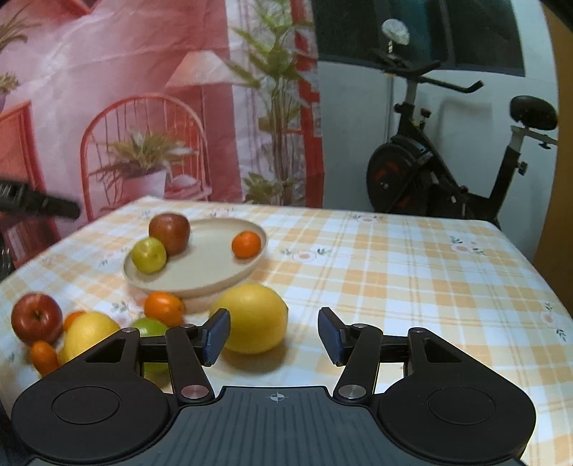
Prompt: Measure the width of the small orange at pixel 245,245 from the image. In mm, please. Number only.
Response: 38

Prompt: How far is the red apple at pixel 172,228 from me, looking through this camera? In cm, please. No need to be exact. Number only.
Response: 34

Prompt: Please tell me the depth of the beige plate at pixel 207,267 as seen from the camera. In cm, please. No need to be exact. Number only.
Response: 33

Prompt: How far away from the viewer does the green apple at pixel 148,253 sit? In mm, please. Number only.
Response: 311

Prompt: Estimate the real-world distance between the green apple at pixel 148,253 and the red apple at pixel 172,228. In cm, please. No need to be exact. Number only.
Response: 5

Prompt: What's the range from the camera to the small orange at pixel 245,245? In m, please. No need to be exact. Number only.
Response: 0.33

